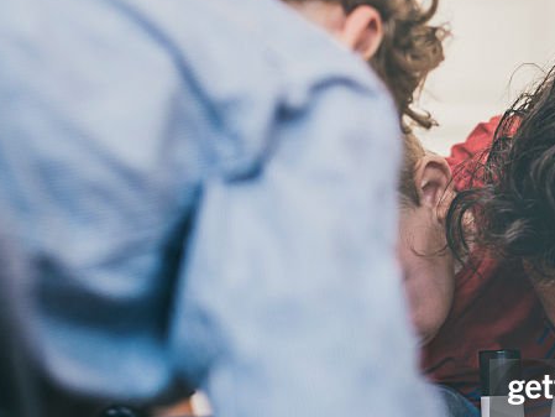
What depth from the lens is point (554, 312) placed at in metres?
0.74

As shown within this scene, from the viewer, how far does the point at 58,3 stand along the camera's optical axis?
0.41m

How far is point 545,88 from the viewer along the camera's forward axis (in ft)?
2.57

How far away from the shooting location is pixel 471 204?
75 centimetres

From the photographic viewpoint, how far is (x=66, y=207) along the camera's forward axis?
388mm

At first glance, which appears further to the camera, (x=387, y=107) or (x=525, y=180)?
(x=525, y=180)

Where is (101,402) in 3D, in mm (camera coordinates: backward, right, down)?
(-465, -78, 86)

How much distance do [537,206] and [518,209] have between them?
14mm

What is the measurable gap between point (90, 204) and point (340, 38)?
250mm

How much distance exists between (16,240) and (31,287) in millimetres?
20

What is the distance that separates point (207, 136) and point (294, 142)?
0.03 metres

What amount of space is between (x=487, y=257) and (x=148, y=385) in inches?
15.2

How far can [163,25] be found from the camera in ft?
1.35

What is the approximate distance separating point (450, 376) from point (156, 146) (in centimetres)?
41

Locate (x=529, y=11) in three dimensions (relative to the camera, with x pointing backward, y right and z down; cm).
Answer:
(-96, 23, -18)

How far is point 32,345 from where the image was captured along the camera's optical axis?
15.6 inches

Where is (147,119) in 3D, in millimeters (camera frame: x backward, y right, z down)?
(-395, -48, -33)

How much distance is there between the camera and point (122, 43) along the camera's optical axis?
41cm

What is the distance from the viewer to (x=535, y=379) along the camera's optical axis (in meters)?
0.72

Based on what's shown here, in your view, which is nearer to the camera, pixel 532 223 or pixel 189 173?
pixel 189 173

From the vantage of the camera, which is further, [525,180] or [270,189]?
[525,180]
